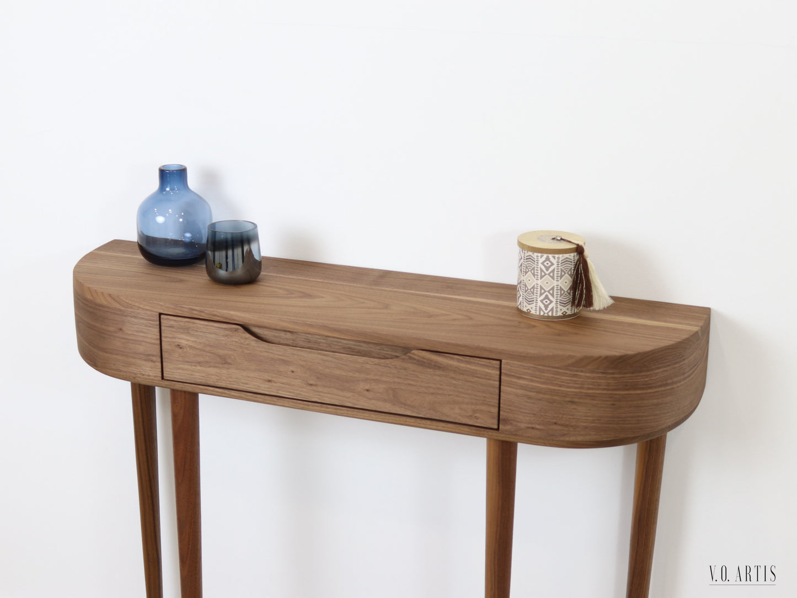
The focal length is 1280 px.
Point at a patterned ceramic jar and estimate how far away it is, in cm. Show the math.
Position in the image: (546, 274)
Endpoints: (545, 319), (547, 230)
Size in the image = √((547 − 545)² + (319 − 230)²) = 89 px
Actual size ≈ 12.9 cm
Depth = focal length × actual size / size in the image = 1280 × 12.9 / 89 = 185.5 cm
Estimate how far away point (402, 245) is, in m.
2.093
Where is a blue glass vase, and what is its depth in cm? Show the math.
Position in the image: (173, 221)
Endpoints: (172, 265), (175, 164)
Size in the image = √((175 − 172)² + (265 − 164)²) = 101 px
Actual size ≈ 16.3 cm
Depth = focal length × actual size / size in the image = 1280 × 16.3 / 101 = 206.6 cm
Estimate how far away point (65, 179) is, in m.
2.262
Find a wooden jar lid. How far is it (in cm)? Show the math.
Position in the image: (548, 241)
Endpoints: (517, 241), (584, 241)
Size in the image = 584 − 517 = 67 px
Actual size ≈ 9.8 cm
Depth = focal length × actual size / size in the image = 1280 × 9.8 / 67 = 187.2 cm
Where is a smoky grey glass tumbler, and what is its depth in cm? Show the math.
Position in the image: (233, 252)
Endpoints: (231, 220), (234, 284)
Size in the image = √((234 − 231)² + (284 − 220)²) = 64 px
Actual size ≈ 10.0 cm
Depth = focal length × actual size / size in the image = 1280 × 10.0 / 64 = 200.0 cm
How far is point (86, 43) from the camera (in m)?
2.162
